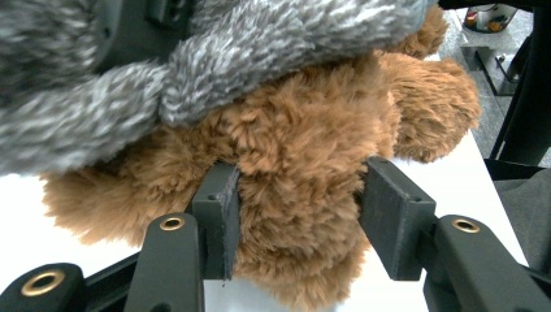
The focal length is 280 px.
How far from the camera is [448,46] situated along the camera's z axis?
1.279m

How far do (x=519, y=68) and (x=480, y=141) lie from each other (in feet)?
1.374

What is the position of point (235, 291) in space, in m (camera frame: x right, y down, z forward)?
(-0.022, 0.077, 0.159)

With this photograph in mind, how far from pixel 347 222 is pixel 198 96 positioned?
0.060 m

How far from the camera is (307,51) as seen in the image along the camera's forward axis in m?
0.080

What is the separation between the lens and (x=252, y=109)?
7.8cm

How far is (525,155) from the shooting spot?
0.387m

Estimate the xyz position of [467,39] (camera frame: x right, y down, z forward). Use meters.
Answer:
(0.882, -0.537, 1.288)

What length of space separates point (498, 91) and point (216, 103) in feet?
4.367

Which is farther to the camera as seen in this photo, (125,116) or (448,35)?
(448,35)

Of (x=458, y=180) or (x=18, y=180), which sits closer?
(x=458, y=180)

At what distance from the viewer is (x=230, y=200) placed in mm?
74

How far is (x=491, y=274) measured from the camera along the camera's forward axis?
1.97 inches

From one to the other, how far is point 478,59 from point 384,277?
1.397 m

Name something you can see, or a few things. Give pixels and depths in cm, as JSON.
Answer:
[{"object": "grey scarf", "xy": [260, 44], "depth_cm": 7.7}, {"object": "brown fur", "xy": [299, 156], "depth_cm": 8.2}]

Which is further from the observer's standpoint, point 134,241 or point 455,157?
point 455,157

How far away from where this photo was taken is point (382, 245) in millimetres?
78

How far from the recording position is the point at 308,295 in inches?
3.90
